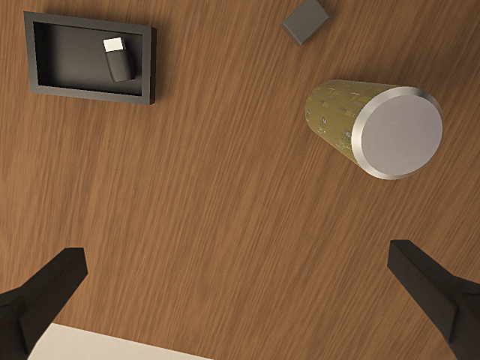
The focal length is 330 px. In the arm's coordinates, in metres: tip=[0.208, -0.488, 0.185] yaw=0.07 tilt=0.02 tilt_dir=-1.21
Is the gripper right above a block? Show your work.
Block: pixel (304, 21)
Spot straight below the gripper: (234, 139)
Gap right in the image: about 0.059 m
Gap up in the image: about 0.100 m
Image right, in the arm's axes = (cos(yaw), sin(yaw)) = (cos(0.07), sin(0.07)) = (0.998, 0.070)
Image up, in the arm's axes = (-sin(yaw), cos(yaw)) = (-0.070, 0.998)
Move = gap right * image right + gap up * image up = 0.059 * (0.998, 0.070) + 0.100 * (-0.070, 0.998) = (0.052, 0.104) m
Target = tip + move = (0.208, -0.488) + (0.052, 0.104) = (0.260, -0.384) m
Distance to move = sqrt(0.052^2 + 0.104^2) = 0.116 m
Lined up (within 0.02 m)? 0.116 >= 0.02, so no
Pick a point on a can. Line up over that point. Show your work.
Can: pixel (378, 125)
Spot straight below the gripper: (234, 139)
Gap right in the image: about 0.079 m
Gap up in the image: about 0.034 m
Image right, in the arm's axes = (cos(yaw), sin(yaw)) = (cos(0.07), sin(0.07)) = (0.998, 0.070)
Image up, in the arm's axes = (-sin(yaw), cos(yaw)) = (-0.070, 0.998)
Move = gap right * image right + gap up * image up = 0.079 * (0.998, 0.070) + 0.034 * (-0.070, 0.998) = (0.076, 0.039) m
Target = tip + move = (0.208, -0.488) + (0.076, 0.039) = (0.284, -0.449) m
Distance to move = sqrt(0.076^2 + 0.039^2) = 0.085 m
Lined up before moving (within 0.02 m)? 0.085 >= 0.02, so no
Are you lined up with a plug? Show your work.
Plug: pixel (118, 60)
Spot straight below the gripper: (234, 139)
Gap right in the image: about -0.093 m
Gap up in the image: about 0.073 m
Image right, in the arm's axes = (cos(yaw), sin(yaw)) = (cos(0.07), sin(0.07)) = (0.998, 0.070)
Image up, in the arm's axes = (-sin(yaw), cos(yaw)) = (-0.070, 0.998)
Move = gap right * image right + gap up * image up = -0.093 * (0.998, 0.070) + 0.073 * (-0.070, 0.998) = (-0.098, 0.066) m
Target = tip + move = (0.208, -0.488) + (-0.098, 0.066) = (0.110, -0.422) m
Distance to move = sqrt((-0.098)^2 + 0.066^2) = 0.118 m
Lined up (within 0.02 m)? 0.118 >= 0.02, so no
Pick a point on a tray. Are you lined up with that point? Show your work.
Tray: pixel (84, 59)
Spot straight below the gripper: (234, 139)
Gap right in the image: about -0.129 m
Gap up in the image: about 0.074 m
Image right, in the arm's axes = (cos(yaw), sin(yaw)) = (cos(0.07), sin(0.07)) = (0.998, 0.070)
Image up, in the arm's axes = (-sin(yaw), cos(yaw)) = (-0.070, 0.998)
Move = gap right * image right + gap up * image up = -0.129 * (0.998, 0.070) + 0.074 * (-0.070, 0.998) = (-0.134, 0.065) m
Target = tip + move = (0.208, -0.488) + (-0.134, 0.065) = (0.074, -0.423) m
Distance to move = sqrt((-0.134)^2 + 0.065^2) = 0.149 m
Lined up (within 0.02 m)? 0.149 >= 0.02, so no
